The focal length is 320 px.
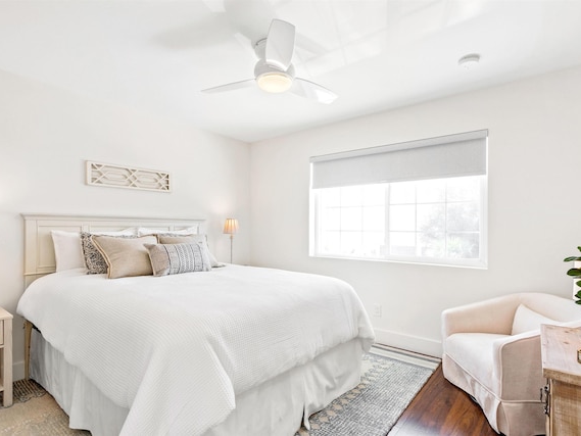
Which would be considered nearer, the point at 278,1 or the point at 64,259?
the point at 278,1

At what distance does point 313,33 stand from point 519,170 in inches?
77.2

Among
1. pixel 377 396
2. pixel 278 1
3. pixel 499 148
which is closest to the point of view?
pixel 278 1

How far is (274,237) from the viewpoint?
4.31 metres

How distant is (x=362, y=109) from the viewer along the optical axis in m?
3.27

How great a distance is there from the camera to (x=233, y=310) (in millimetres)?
1644

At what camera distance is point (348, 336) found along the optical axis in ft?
7.38

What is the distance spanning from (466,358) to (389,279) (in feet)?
3.85

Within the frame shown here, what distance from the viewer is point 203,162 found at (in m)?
4.02

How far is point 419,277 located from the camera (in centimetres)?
306

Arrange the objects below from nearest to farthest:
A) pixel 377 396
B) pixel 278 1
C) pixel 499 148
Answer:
pixel 278 1 → pixel 377 396 → pixel 499 148

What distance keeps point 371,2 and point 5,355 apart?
312 cm

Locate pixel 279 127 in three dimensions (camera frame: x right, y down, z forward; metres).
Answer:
(-0.13, -1.09, 3.89)

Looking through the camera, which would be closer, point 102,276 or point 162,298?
point 162,298

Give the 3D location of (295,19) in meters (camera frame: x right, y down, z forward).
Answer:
(0.03, -1.13, 1.85)

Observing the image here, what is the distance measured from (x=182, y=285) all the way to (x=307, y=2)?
1.82 m

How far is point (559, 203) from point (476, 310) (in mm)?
1030

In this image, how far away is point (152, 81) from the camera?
8.86 feet

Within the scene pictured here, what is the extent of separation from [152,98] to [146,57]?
794mm

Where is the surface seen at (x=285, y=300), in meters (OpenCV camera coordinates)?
(-0.03, 0.49, 1.92)

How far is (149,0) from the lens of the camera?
174 centimetres

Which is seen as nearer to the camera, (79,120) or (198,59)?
(198,59)

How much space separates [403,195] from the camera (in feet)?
10.8
